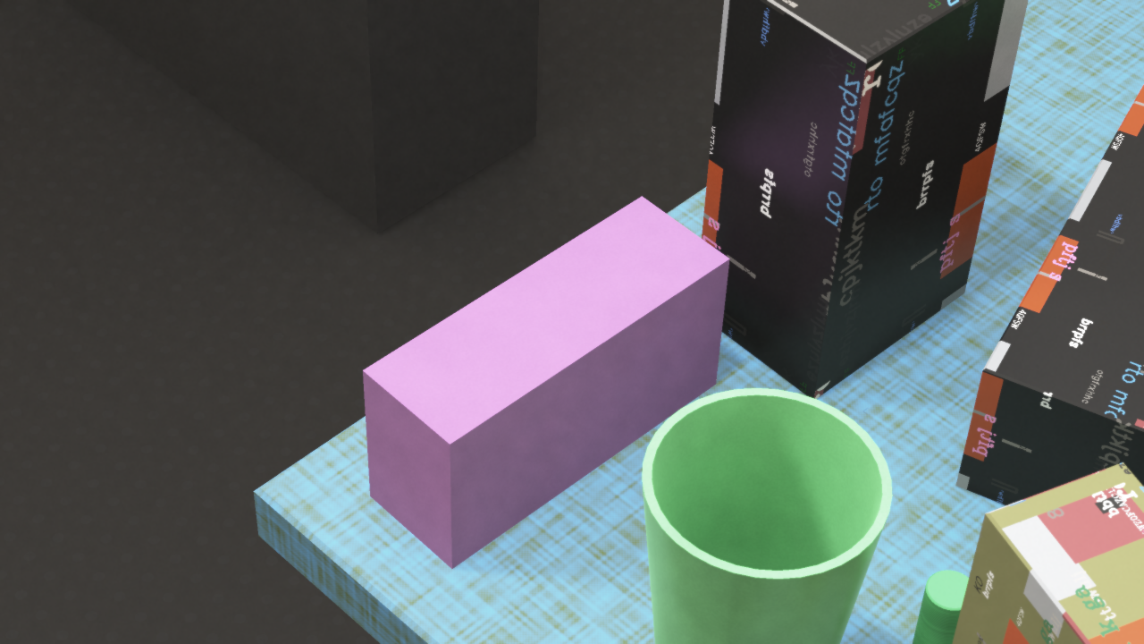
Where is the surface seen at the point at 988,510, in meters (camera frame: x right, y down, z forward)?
(0.155, 0.070, 0.812)

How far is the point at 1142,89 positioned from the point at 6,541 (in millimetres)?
1160

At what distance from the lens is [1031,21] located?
3.363 feet

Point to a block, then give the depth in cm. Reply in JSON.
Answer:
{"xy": [543, 379], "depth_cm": 76.0}

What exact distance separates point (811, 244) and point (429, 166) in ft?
4.166

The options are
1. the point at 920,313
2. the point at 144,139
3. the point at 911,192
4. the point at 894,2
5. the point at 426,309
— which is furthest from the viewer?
the point at 144,139

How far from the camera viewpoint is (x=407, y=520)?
0.794 m

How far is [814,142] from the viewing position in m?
0.771

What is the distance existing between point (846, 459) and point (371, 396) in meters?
0.174

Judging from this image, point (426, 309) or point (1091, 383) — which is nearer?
point (1091, 383)

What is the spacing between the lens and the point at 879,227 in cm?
80.4

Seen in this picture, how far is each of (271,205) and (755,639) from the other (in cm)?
145.7

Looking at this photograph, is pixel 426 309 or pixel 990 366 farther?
pixel 426 309

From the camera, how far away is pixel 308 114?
6.644 feet

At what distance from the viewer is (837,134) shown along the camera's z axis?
0.759m

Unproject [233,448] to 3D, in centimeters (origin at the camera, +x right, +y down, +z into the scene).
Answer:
(-28.8, 10.8, 185.5)

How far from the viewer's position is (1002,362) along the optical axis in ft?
2.548

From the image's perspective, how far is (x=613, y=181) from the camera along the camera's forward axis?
6.924ft
